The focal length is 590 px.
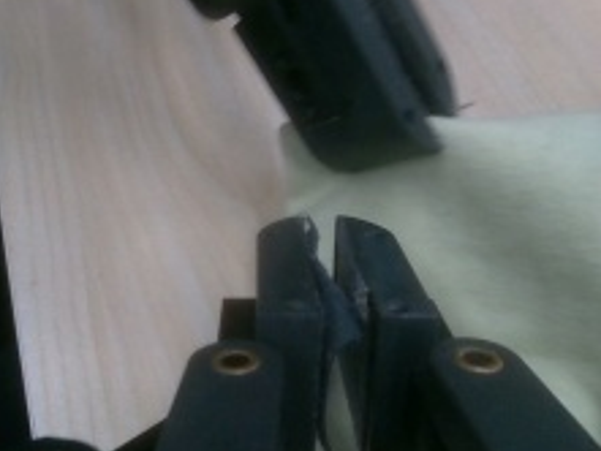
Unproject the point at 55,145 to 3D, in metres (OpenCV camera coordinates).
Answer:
(-0.066, -0.021, 0.155)

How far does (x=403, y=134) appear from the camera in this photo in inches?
4.32

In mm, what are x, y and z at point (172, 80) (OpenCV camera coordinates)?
(-37, -41, 166)

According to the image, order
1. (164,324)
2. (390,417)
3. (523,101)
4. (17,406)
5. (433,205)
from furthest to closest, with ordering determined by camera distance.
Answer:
(17,406), (523,101), (164,324), (433,205), (390,417)

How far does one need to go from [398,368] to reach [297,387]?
12 millimetres

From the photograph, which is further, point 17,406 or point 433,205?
point 17,406

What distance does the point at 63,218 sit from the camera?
0.145 meters

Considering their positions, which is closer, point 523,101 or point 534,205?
point 534,205

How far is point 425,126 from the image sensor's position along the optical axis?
11.2cm

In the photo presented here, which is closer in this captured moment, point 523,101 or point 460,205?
point 460,205

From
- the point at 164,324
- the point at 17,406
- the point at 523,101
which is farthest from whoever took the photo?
the point at 17,406

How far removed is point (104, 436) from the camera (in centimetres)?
12.1

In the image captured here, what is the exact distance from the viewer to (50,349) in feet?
0.423

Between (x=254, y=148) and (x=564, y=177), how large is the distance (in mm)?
76

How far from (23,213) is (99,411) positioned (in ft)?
0.180

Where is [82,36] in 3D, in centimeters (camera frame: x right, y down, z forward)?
(-6.5, -5.7, 17.3)

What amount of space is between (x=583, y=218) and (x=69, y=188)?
118mm

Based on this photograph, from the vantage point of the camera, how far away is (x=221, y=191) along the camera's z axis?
5.91 inches

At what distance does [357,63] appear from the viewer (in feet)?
0.338

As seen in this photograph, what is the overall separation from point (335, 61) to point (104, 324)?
0.078m

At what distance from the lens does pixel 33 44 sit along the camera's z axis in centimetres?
17.1

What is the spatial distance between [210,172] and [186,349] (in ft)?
0.154

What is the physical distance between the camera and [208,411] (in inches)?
2.17
